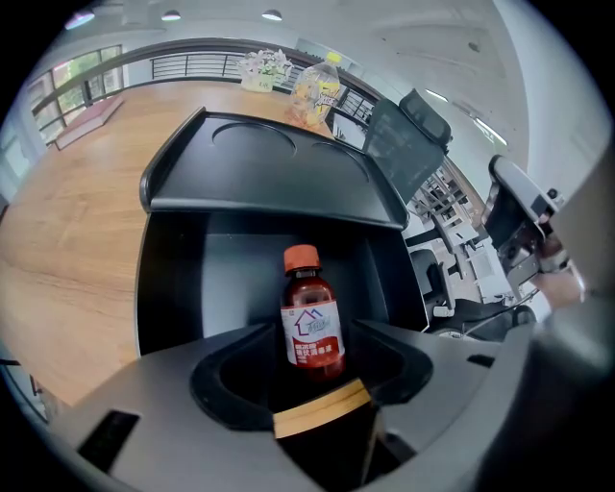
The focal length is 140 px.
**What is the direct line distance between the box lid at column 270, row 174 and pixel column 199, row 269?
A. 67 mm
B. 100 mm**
B

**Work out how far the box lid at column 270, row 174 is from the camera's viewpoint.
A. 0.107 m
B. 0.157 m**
A

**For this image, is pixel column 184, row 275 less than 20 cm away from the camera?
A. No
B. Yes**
B

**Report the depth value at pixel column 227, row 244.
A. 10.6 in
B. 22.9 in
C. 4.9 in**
C

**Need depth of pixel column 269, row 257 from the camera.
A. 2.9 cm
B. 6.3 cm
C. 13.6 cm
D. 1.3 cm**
C

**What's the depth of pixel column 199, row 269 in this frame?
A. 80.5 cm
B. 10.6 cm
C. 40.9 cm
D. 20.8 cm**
B

